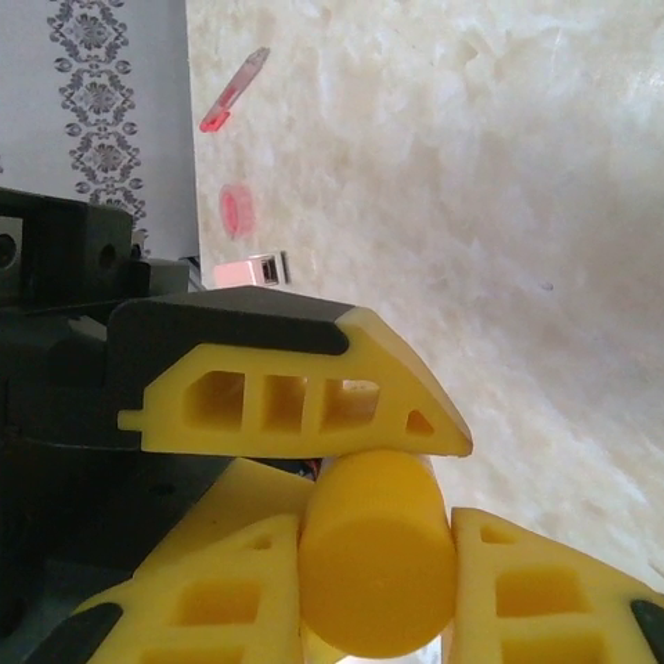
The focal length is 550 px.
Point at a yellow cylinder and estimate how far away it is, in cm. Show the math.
Location: (378, 556)
Edge pixels: (299, 554), (455, 554)
Apparent size = 455 − 299 = 156 px
True size ≈ 2.2 cm
Depth = focal length × true size / apparent size = 550 × 2.2 / 156 = 7.8 cm
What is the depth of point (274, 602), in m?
0.06
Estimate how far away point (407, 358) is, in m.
0.11
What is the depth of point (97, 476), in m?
0.12
